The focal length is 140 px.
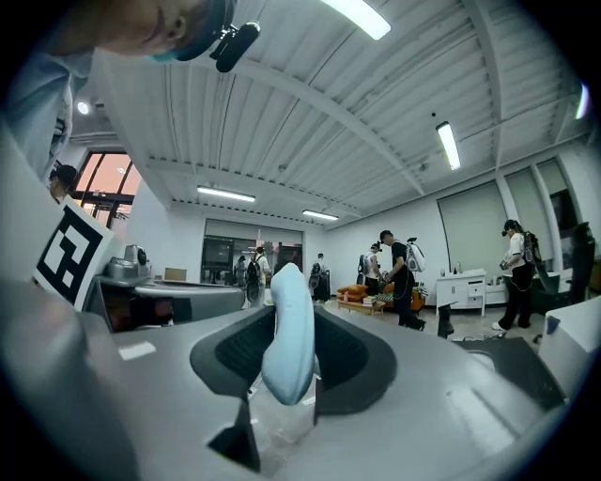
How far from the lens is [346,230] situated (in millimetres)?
4854

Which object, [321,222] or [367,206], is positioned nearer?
[367,206]

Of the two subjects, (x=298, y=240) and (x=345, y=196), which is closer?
(x=345, y=196)

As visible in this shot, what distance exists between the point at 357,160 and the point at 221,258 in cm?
430.5

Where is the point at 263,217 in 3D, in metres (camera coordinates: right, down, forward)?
(-1.200, -0.658, 4.593)

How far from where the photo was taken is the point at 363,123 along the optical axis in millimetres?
1419

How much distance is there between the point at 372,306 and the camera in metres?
1.989

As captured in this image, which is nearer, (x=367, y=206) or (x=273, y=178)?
(x=273, y=178)

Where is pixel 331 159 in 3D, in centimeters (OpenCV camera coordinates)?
(51.6, -128.2, 212.6)

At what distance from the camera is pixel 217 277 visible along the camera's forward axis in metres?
3.843

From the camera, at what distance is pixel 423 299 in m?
2.307

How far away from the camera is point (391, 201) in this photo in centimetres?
334.7

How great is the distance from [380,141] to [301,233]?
4.081 m

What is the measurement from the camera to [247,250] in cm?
438.0

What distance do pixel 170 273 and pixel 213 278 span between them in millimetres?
1267

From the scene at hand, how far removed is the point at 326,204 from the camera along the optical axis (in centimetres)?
344.2

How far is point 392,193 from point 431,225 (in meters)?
1.224

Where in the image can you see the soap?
(287, 349)
